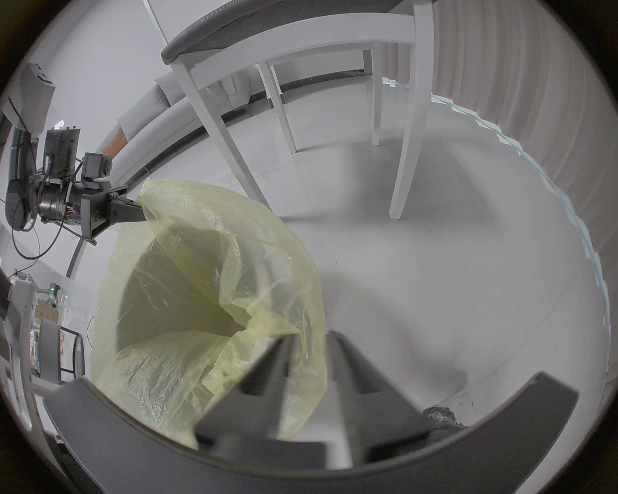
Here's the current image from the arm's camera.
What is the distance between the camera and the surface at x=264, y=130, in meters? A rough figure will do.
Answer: 0.88 m
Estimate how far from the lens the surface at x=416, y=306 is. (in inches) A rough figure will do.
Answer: 11 in
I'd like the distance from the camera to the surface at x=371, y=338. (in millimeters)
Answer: 271 mm
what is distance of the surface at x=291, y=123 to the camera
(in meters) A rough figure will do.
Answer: 0.84 m
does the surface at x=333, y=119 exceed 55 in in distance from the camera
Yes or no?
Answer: no
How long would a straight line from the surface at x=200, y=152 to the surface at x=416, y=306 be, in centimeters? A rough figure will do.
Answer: 149 cm
